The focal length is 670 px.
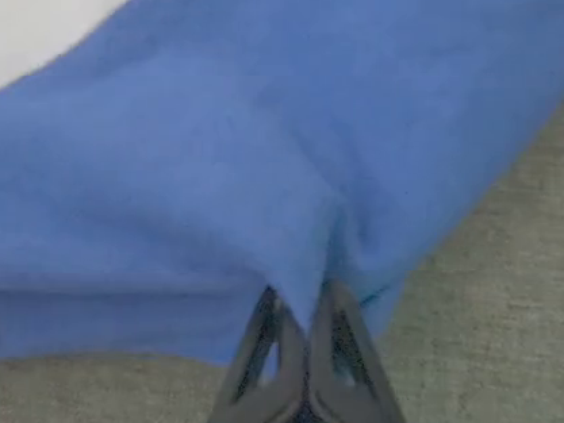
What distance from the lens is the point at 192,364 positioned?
14.2 centimetres

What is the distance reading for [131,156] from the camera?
0.121 metres

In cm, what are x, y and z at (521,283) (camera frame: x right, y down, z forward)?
(4.4, 1.3, 12.2)

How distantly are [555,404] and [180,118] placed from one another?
0.281ft

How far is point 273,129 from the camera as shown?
4.73 inches

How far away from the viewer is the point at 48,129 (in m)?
0.129

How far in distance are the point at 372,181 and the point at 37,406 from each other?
92 millimetres

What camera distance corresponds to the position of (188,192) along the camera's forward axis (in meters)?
0.115

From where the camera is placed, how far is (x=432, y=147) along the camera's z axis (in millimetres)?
115

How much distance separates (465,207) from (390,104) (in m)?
0.023

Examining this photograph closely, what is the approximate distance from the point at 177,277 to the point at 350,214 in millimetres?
33

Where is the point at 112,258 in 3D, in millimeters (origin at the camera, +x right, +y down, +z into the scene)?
(-31, 9, 124)

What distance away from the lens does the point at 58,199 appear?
5.00 inches

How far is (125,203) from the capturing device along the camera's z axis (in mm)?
120

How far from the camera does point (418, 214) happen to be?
0.370 feet

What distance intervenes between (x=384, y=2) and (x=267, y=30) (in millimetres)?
24

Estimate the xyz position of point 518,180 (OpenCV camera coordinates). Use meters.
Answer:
(0.045, -0.006, 0.126)
